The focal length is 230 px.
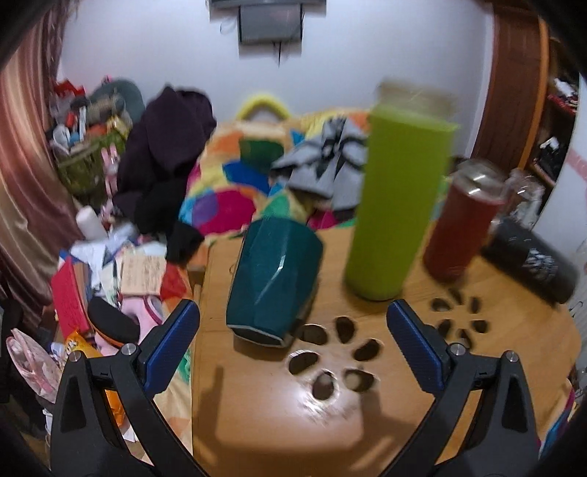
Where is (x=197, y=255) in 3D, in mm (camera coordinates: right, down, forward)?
(-168, 31, 366)

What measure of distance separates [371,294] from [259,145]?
23.77 inches

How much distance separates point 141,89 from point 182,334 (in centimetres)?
182.4

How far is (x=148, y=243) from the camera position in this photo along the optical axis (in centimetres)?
55.1

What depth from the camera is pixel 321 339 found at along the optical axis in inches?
6.85

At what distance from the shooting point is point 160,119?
0.593 m

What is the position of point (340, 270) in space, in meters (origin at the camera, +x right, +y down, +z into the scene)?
(0.048, 0.035, 0.231)

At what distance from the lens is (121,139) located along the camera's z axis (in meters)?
1.031

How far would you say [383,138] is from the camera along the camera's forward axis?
0.116 meters

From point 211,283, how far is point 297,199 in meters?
0.298

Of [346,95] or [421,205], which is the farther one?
[346,95]

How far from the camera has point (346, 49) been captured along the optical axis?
1.148 meters

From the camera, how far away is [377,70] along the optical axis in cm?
127.0

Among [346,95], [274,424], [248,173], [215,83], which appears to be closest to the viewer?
[274,424]

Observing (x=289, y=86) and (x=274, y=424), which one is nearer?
(x=274, y=424)

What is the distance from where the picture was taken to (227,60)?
111.8cm

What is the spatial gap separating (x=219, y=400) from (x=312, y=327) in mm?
100

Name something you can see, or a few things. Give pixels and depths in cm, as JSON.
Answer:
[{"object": "round wooden table", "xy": [257, 422], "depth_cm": 12.1}, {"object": "dark teal cup", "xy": [273, 283], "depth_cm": 14.9}]
